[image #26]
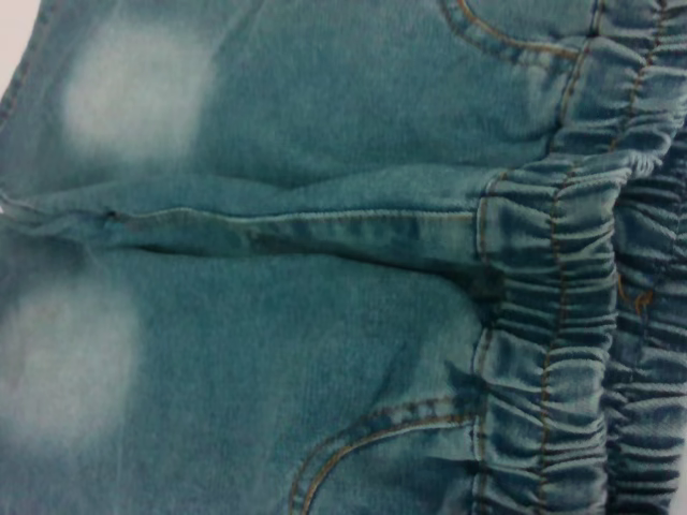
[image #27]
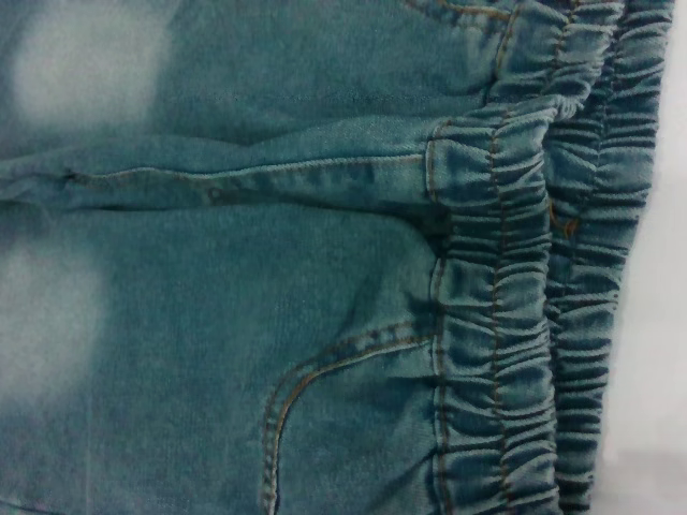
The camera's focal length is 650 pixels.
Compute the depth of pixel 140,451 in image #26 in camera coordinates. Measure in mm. 312
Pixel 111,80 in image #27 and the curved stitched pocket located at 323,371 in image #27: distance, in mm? 248
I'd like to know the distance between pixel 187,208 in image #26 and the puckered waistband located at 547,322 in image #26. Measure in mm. 183
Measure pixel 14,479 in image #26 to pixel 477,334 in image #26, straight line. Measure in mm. 296
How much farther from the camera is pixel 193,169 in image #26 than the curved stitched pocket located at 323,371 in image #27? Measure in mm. 96
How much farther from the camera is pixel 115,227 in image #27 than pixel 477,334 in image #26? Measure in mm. 128
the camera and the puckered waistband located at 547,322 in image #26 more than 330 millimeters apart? no
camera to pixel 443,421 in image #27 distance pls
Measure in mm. 226
